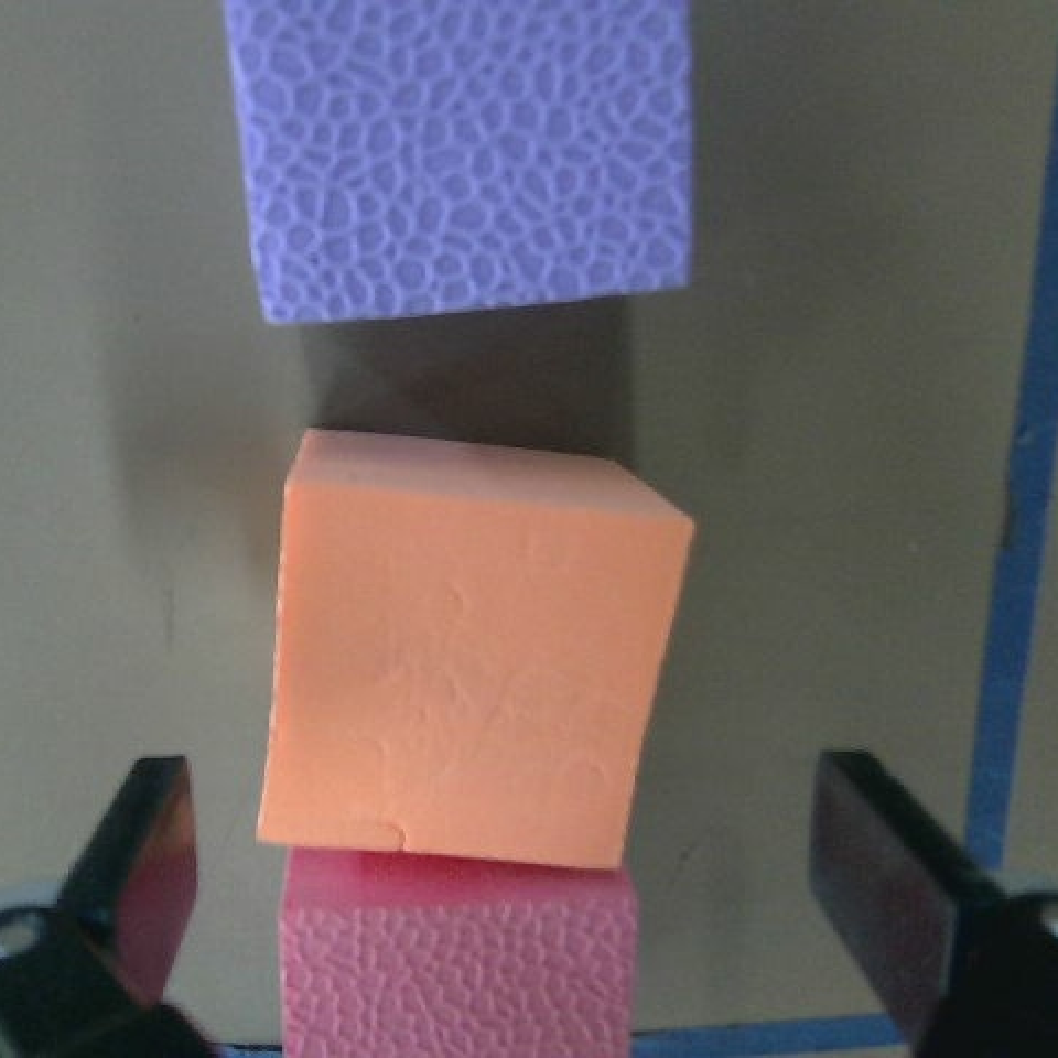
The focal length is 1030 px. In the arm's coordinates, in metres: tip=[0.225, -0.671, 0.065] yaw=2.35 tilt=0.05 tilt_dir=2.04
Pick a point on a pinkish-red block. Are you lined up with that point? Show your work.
Pinkish-red block: at (417, 957)
Spot straight below the gripper: (499, 765)
Error right in the picture: about -0.013 m
Error up in the picture: about -0.036 m
Picture right, in the arm's axes = (cos(yaw), sin(yaw)) = (cos(2.35), sin(2.35)) = (-0.703, 0.711)
Picture up, in the arm's axes = (-sin(yaw), cos(yaw)) = (-0.711, -0.703)
Move = error right * picture right + error up * picture up = -0.013 * (-0.703, 0.711) + (-0.036) * (-0.711, -0.703) = (0.035, 0.016) m
New position = tip + move = (0.225, -0.671) + (0.035, 0.016) = (0.260, -0.655) m
Distance to move = sqrt(0.035^2 + 0.016^2) = 0.038 m
Lined up (within 0.02 m)? 0.038 >= 0.02, so no
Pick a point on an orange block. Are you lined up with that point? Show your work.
Orange block: at (481, 594)
Spot straight below the gripper: (499, 765)
Error right in the picture: about -0.002 m
Error up in the picture: about 0.029 m
Picture right, in the arm's axes = (cos(yaw), sin(yaw)) = (cos(2.35), sin(2.35)) = (-0.703, 0.711)
Picture up, in the arm's axes = (-sin(yaw), cos(yaw)) = (-0.711, -0.703)
Move = error right * picture right + error up * picture up = -0.002 * (-0.703, 0.711) + 0.029 * (-0.711, -0.703) = (-0.019, -0.022) m
New position = tip + move = (0.225, -0.671) + (-0.019, -0.022) = (0.206, -0.693) m
Distance to move = sqrt((-0.019)^2 + (-0.022)^2) = 0.029 m
Lined up (within 0.02 m)? 0.029 >= 0.02, so no
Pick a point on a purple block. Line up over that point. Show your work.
Purple block: at (450, 155)
Spot straight below the gripper: (499, 765)
Error right in the picture: about -0.006 m
Error up in the picture: about 0.090 m
Picture right, in the arm's axes = (cos(yaw), sin(yaw)) = (cos(2.35), sin(2.35)) = (-0.703, 0.711)
Picture up, in the arm's axes = (-sin(yaw), cos(yaw)) = (-0.711, -0.703)
Move = error right * picture right + error up * picture up = -0.006 * (-0.703, 0.711) + 0.090 * (-0.711, -0.703) = (-0.060, -0.068) m
New position = tip + move = (0.225, -0.671) + (-0.060, -0.068) = (0.165, -0.739) m
Distance to move = sqrt((-0.060)^2 + (-0.068)^2) = 0.091 m
Lined up to begin with (within 0.02 m)? 0.091 >= 0.02, so no
